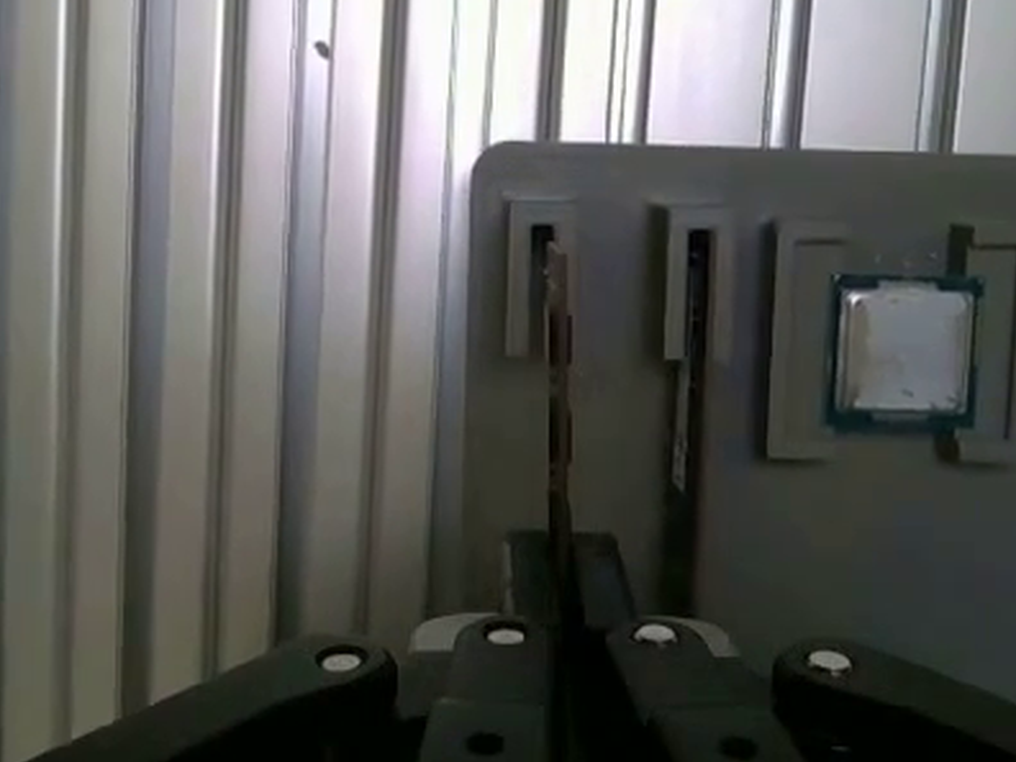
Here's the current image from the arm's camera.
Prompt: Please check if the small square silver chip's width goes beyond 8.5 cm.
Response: No

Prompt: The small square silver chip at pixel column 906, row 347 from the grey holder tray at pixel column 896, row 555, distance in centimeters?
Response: Roughly 5.7 cm

